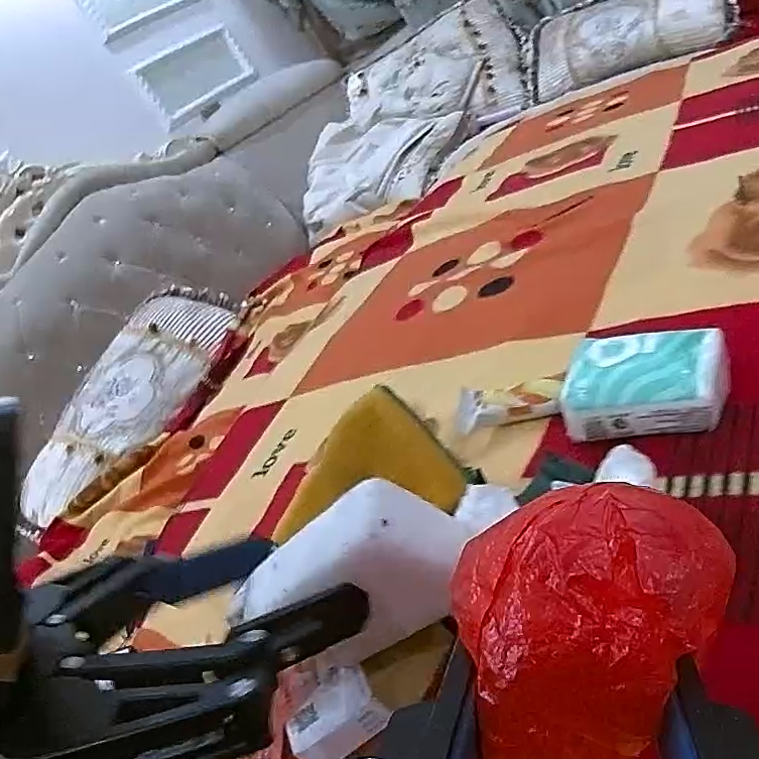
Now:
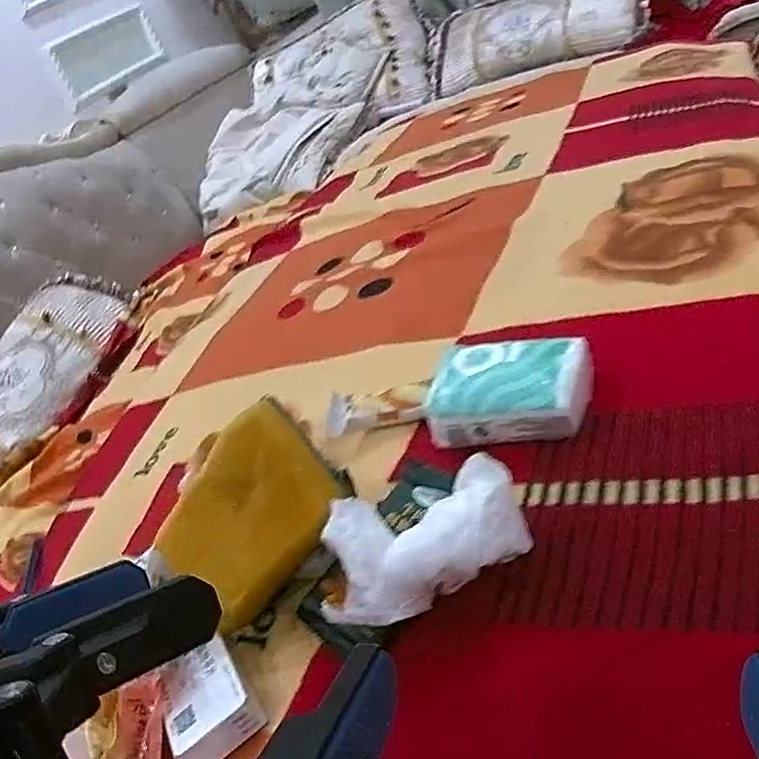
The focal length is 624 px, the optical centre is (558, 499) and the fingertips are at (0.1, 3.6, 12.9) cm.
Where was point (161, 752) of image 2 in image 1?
[282, 749]
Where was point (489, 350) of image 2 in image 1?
[623, 342]
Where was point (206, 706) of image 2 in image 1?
[329, 703]
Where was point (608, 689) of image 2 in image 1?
out of view
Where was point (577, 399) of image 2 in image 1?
[717, 389]
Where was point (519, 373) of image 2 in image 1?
[657, 364]
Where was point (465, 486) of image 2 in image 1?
[608, 478]
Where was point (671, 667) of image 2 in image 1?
out of view
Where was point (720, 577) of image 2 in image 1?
out of view
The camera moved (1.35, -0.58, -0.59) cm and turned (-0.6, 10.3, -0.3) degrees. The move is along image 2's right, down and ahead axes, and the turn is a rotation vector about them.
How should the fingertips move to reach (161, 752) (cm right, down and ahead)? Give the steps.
In image 1: (282, 749)
Lens distortion: too large to triangulate
Depth by eye ≈ 23.1 cm
Right of the camera ≈ -18.5 cm
Down from the camera ≈ 11.8 cm
From the fingertips = (right, down, depth) - fingertips = (-18.5, 11.8, 23.1) - (0.1, 3.6, 12.9) = (-18.6, 8.2, 10.2) cm
Is that point where the fingertips would close? no
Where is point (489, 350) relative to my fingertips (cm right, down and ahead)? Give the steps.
In image 1: (623, 342)
Lens distortion: too large to triangulate
Depth by eye ≈ 30.7 cm
Right of the camera ≈ -3.5 cm
Down from the camera ≈ -7.5 cm
From the fingertips = (right, down, depth) - fingertips = (-3.5, -7.5, 30.7) - (0.1, 3.6, 12.9) = (-3.6, -11.1, 17.8) cm
Is that point where the fingertips would close? no
